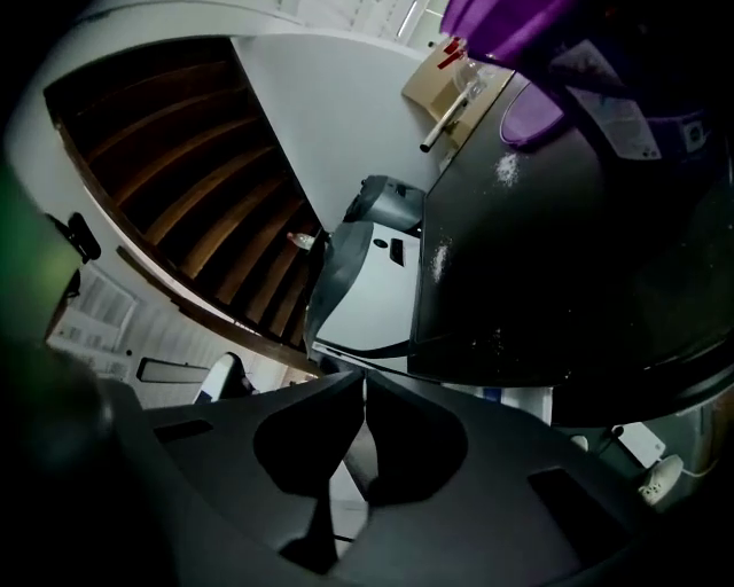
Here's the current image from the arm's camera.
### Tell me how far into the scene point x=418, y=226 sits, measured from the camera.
Roughly 0.961m.

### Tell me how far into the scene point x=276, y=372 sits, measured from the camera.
Roughly 4.390m.

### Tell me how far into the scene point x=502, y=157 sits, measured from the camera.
Roughly 0.189m.

